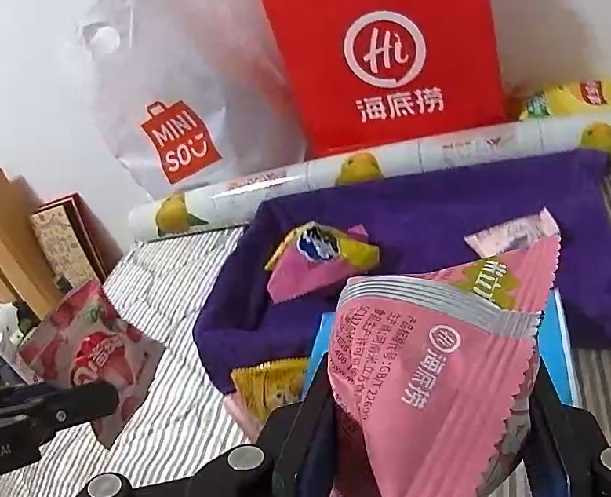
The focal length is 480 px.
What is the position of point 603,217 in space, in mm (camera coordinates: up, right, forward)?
(25, 234, 330)

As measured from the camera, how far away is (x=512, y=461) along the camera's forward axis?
8.0 centimetres

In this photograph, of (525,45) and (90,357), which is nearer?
(90,357)

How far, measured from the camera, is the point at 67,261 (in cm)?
93.9

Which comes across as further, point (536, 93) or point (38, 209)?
point (38, 209)

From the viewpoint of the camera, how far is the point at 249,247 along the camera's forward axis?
1.524ft

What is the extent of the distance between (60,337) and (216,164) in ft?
1.191

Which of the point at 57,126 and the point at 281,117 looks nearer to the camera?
the point at 281,117

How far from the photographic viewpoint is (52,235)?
91.7cm

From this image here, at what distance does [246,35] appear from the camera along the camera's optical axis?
54.8 centimetres

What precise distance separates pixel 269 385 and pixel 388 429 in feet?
0.786

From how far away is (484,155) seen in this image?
44.4 centimetres

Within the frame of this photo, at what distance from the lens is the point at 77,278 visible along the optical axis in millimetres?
956

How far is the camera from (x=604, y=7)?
17.60 inches

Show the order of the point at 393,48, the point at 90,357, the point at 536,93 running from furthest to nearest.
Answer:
the point at 536,93, the point at 393,48, the point at 90,357

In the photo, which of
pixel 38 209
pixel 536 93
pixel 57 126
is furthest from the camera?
pixel 38 209

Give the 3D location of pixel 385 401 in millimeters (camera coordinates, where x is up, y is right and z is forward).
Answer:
(-28, 14, 83)

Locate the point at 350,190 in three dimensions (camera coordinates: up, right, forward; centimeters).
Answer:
(6.0, 4.6, 50.1)

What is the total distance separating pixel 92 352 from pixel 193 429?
15.2 cm

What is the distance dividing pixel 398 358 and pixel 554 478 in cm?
3.6

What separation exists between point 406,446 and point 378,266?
358mm

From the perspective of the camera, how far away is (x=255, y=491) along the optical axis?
7.7cm

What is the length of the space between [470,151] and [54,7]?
0.687 m
